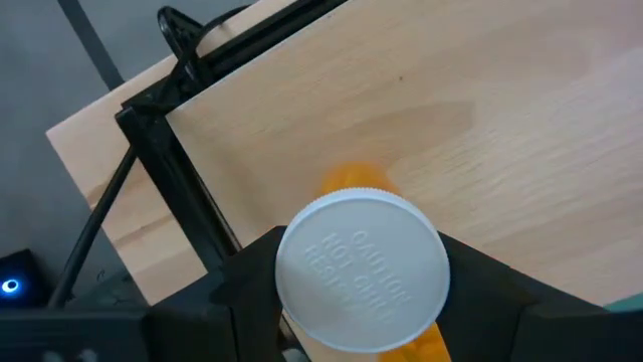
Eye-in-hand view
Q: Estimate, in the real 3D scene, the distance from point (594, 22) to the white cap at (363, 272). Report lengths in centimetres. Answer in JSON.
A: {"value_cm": 15.5}
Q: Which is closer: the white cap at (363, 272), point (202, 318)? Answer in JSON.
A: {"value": "point (202, 318)"}
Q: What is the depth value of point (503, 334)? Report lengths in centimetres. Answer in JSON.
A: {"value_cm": 6.3}
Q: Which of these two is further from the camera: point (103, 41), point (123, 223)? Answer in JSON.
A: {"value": "point (103, 41)"}
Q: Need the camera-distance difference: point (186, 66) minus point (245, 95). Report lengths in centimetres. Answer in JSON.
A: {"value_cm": 10.2}
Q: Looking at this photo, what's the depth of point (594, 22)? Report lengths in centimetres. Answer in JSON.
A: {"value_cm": 14.1}
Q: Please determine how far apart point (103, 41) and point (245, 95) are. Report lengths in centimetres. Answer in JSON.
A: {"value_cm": 119.3}
